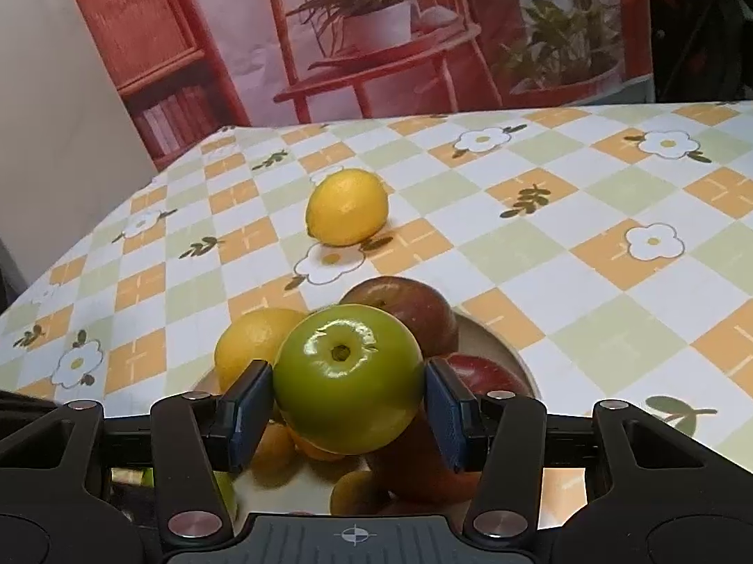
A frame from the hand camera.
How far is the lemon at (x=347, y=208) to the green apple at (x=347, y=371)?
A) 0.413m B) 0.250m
B

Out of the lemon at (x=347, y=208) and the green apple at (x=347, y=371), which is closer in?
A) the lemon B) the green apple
B

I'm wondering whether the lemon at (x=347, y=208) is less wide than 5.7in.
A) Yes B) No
A

